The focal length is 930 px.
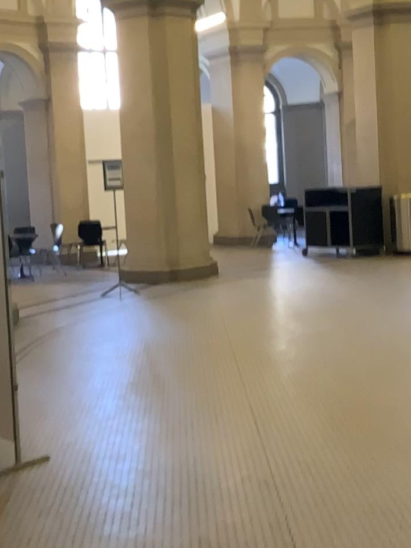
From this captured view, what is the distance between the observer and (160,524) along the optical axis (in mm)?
4303

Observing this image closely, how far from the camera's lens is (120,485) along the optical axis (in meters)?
4.82

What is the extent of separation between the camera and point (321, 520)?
4276 mm

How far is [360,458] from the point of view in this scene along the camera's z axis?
507cm

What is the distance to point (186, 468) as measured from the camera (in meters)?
5.04
